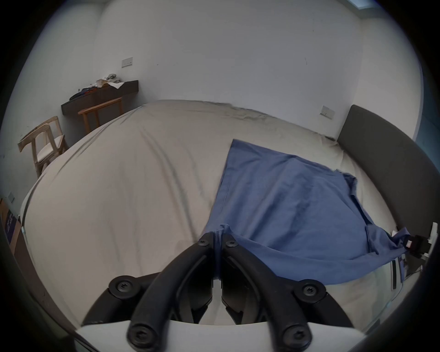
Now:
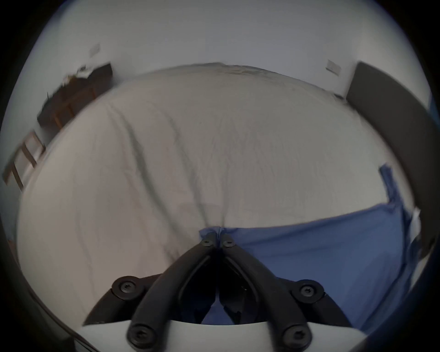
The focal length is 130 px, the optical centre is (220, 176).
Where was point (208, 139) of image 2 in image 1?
[210, 169]
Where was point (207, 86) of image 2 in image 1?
[215, 130]
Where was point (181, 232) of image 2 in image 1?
[192, 206]
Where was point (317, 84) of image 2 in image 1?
[310, 127]
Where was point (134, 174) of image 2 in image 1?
[170, 179]
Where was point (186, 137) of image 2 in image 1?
[199, 166]
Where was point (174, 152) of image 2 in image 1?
[192, 173]
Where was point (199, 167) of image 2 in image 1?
[204, 182]
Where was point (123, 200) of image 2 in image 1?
[163, 190]
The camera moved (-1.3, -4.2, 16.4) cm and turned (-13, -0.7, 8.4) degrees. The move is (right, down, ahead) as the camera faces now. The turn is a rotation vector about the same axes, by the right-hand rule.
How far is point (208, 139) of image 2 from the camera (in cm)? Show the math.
Match in image 1: (210, 169)
Lens distortion: small
Corrected for the turn = (210, 169) rotated by (13, 0.7, -8.4) degrees = (208, 140)
Disparity in y = 140 − 139 = 1 px, too small to triangulate
Estimated depth ≈ 18.9 cm
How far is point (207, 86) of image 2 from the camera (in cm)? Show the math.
Match in image 1: (215, 130)
Lens distortion: too large to triangulate
Estimated depth ≈ 36.5 cm
